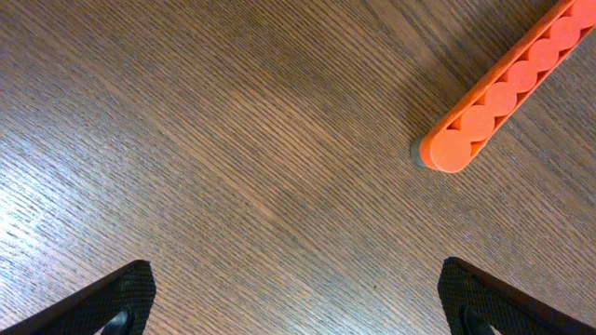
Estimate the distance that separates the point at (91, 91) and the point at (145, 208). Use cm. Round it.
Straight line: 6 cm.
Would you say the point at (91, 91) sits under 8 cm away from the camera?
Nope.
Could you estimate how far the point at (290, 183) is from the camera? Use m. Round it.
Somewhere near 0.14 m.
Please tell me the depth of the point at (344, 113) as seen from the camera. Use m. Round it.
The camera is 0.14 m from the point at (344, 113).
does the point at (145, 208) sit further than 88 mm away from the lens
Yep.
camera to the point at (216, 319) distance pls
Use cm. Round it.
About 15 cm.
